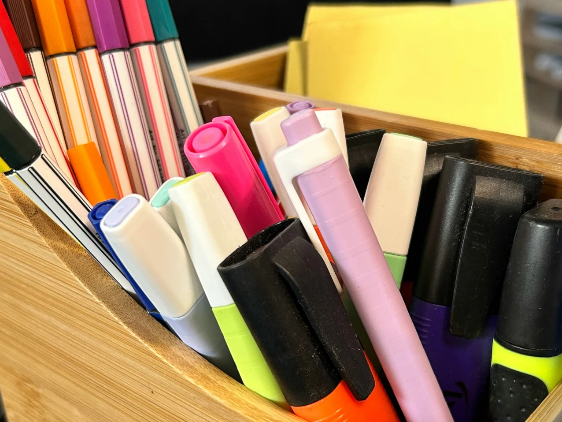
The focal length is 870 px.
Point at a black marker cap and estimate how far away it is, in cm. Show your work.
Pixel: (296, 315)
Edges: (253, 236), (358, 400)
Span in the image = √((358 − 253)² + (400 − 236)²) = 195 px
Real span ≈ 4.7 cm
Distance = focal length × real span / span in the image = 870 × 4.7 / 195 = 21.0 cm
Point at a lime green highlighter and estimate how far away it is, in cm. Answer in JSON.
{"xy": [540, 312], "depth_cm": 22.7}
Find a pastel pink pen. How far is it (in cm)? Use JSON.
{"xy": [376, 291], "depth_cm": 21.9}
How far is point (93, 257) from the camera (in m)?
0.256
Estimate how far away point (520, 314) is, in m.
0.228
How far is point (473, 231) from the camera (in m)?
0.238
